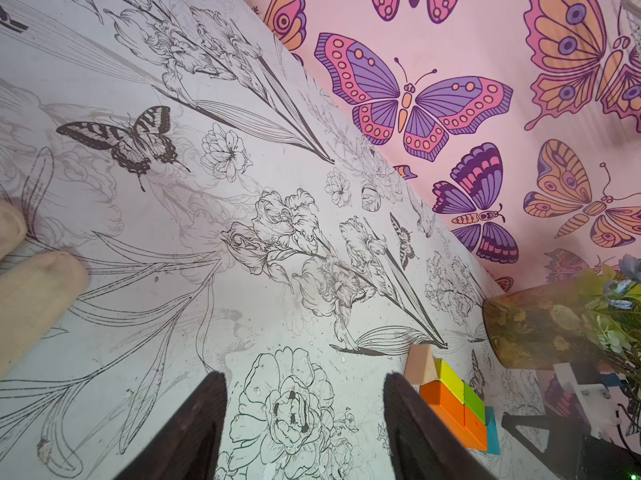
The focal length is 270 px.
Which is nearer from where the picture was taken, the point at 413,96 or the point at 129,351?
the point at 129,351

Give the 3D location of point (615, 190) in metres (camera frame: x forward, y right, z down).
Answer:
(0.541, 0.562, -0.089)

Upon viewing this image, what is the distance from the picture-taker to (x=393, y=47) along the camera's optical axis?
16.92 inches

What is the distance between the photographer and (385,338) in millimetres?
359

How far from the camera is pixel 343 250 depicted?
0.360 meters

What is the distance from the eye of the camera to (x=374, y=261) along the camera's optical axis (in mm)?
401

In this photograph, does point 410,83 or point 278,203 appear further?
point 410,83

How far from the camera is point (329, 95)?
47.0 centimetres

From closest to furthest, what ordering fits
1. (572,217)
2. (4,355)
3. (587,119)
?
1. (4,355)
2. (587,119)
3. (572,217)

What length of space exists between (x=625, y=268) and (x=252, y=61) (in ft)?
2.224

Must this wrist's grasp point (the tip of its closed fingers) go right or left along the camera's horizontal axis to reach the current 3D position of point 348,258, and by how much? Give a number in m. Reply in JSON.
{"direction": "right", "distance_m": 0.040}

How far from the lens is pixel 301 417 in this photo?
24.3 cm

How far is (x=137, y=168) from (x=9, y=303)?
0.391 ft

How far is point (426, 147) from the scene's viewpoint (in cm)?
54.1

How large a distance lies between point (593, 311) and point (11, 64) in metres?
0.807

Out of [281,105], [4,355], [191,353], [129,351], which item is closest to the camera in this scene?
[4,355]

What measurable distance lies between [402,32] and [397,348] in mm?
437

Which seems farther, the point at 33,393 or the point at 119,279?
the point at 119,279

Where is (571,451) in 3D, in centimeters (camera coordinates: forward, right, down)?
(35.4, 31.1, 24.6)

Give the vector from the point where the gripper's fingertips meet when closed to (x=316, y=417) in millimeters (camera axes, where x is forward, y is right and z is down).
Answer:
(157, 0, 105)

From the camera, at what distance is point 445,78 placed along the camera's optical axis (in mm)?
449

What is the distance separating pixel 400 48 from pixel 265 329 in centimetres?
44.2

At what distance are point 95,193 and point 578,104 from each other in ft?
2.137

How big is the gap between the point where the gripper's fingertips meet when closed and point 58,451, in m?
0.154

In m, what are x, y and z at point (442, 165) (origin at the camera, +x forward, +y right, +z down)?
(0.563, 0.248, -0.145)

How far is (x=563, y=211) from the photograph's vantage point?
598 millimetres

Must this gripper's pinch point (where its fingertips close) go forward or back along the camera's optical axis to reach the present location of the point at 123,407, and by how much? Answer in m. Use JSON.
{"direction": "forward", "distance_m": 0.067}
